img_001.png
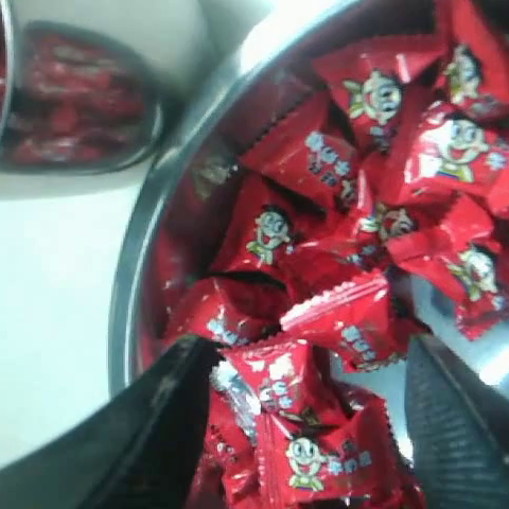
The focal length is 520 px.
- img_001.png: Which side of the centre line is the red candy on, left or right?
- right
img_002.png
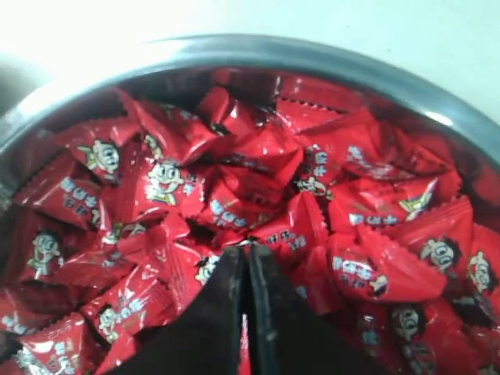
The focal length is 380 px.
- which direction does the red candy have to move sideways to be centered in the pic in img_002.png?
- right
